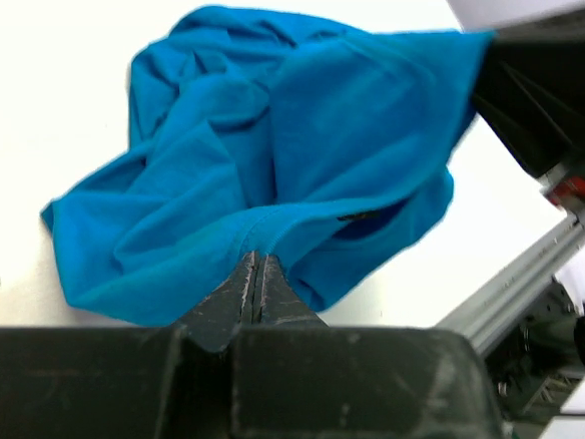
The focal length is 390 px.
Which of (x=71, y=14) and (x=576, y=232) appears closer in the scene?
(x=71, y=14)

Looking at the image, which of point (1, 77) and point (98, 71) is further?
point (98, 71)

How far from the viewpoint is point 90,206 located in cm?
25.9

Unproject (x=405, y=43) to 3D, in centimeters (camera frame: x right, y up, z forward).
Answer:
(5.9, 9.2, 20.8)

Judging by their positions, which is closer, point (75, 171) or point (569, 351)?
point (75, 171)

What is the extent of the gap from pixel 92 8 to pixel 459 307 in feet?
1.520

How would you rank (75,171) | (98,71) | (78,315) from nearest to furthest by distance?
(78,315), (75,171), (98,71)

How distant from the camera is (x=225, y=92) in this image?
314 mm

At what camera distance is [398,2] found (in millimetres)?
544

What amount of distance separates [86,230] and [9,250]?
58mm

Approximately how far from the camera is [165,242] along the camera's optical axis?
0.895ft

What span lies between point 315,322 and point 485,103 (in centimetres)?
15.9

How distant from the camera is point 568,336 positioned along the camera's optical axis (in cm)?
40.9

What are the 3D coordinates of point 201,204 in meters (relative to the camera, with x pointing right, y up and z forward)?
(-0.066, 0.011, 0.286)

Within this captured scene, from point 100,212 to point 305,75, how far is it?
0.165 m

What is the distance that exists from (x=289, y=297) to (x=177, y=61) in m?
0.299

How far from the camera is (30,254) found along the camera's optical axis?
0.860 ft

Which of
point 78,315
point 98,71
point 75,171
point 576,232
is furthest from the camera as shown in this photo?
point 576,232

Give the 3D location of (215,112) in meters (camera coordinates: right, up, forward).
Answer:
(-0.061, 0.084, 0.308)

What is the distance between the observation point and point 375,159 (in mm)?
237

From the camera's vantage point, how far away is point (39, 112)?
0.290 metres

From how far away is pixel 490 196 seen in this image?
0.513 metres

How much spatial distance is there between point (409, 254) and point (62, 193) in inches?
12.94
